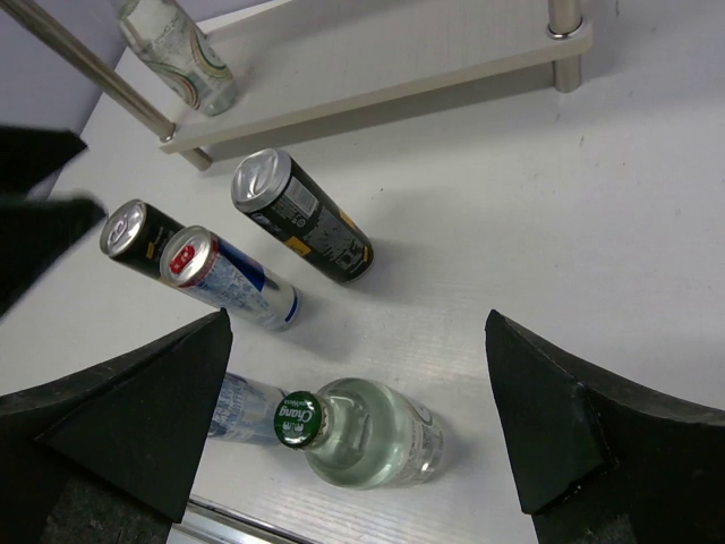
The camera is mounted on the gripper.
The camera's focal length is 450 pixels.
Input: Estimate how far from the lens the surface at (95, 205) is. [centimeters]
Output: I'd estimate 18.8 centimeters.
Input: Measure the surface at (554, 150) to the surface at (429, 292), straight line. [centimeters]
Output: It comes to 17.3 centimeters.
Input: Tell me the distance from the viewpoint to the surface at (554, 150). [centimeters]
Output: Roughly 40.2 centimeters from the viewpoint.
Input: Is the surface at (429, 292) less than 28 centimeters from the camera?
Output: No
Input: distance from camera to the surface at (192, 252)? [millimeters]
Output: Looks like 347 millimeters.
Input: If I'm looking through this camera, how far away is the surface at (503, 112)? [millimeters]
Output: Looks like 441 millimeters.
